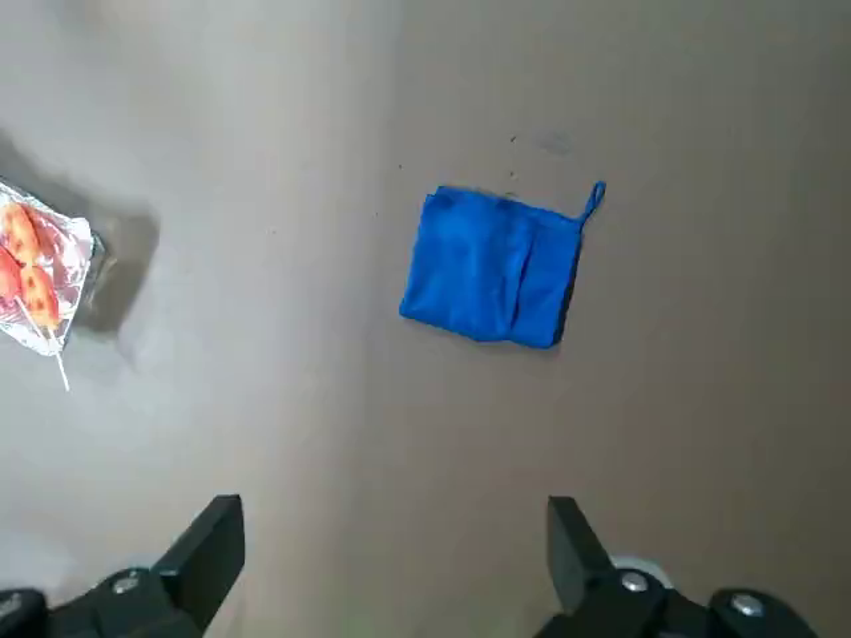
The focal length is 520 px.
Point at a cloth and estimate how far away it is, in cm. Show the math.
Pixel: (495, 258)
Edge pixels: (418, 233), (575, 269)
Apparent span = √((575 − 418)² + (269 − 233)²) = 161 px
Physical span ≈ 17.0 cm
Depth = focal length × physical span ÷ apparent span = 520 × 17.0 ÷ 161 = 54.9 cm
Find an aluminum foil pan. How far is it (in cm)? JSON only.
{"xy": [67, 238], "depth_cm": 56.8}
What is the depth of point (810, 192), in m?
0.529
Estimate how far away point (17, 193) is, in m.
0.556
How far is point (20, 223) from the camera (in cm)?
54.3
